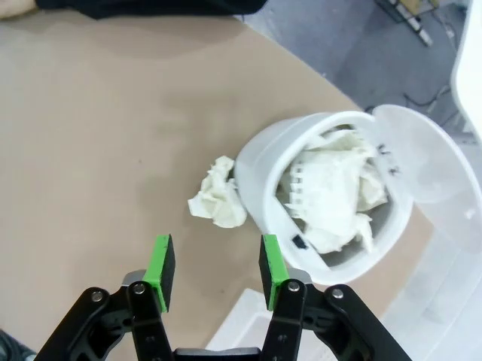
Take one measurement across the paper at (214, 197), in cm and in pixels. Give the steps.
Actual size ≈ 6.5 cm
Endpoints: (207, 170), (222, 227)
Size in the image = √((222 − 207)² + (227 − 170)²) = 59 px
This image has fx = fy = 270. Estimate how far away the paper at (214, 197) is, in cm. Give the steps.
Depth = focal length × actual size / size in the image = 270 × 6.5 / 59 = 29.7 cm
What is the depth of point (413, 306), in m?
1.184
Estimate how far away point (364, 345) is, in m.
0.072
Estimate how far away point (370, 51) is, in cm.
126.4
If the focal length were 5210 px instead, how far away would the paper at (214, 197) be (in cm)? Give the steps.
Depth = focal length × actual size / size in the image = 5210 × 6.5 / 59 = 574.0 cm
